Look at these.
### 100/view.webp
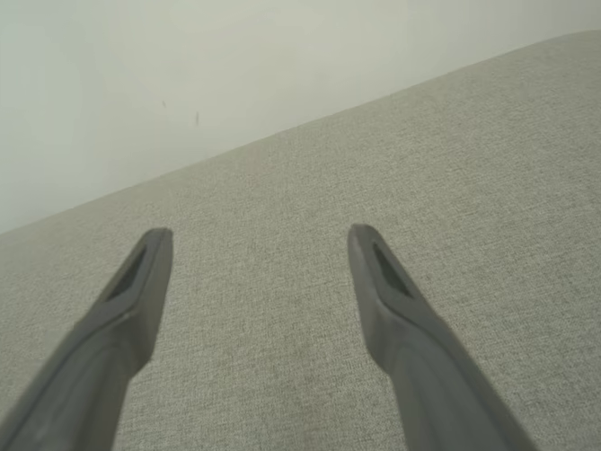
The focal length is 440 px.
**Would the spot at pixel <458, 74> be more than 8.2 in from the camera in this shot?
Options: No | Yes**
Yes

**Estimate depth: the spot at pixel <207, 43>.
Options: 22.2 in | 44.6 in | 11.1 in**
22.2 in

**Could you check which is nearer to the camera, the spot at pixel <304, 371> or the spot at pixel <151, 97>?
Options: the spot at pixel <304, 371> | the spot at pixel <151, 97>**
the spot at pixel <304, 371>

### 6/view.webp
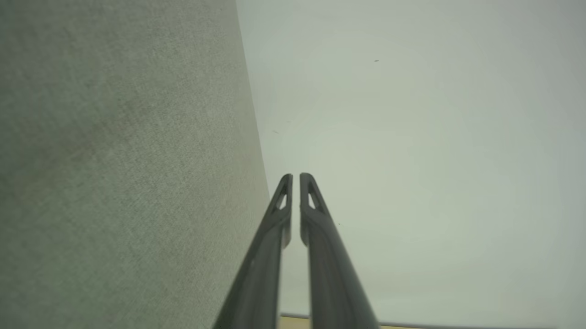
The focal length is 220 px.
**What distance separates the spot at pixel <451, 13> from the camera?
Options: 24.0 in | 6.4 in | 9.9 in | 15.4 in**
15.4 in

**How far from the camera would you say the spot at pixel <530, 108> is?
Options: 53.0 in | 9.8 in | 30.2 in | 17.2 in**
17.2 in

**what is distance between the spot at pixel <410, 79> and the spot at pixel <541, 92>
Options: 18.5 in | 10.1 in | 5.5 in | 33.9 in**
10.1 in

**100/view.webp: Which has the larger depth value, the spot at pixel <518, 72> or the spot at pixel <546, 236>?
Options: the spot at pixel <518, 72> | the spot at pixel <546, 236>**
the spot at pixel <518, 72>

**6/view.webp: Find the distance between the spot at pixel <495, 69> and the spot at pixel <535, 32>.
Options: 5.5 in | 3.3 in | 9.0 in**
3.3 in

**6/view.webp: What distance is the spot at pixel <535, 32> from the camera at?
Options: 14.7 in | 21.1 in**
14.7 in

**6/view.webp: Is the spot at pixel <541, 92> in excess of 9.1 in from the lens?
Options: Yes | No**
Yes

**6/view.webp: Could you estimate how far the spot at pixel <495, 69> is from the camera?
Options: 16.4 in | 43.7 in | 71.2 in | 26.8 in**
16.4 in

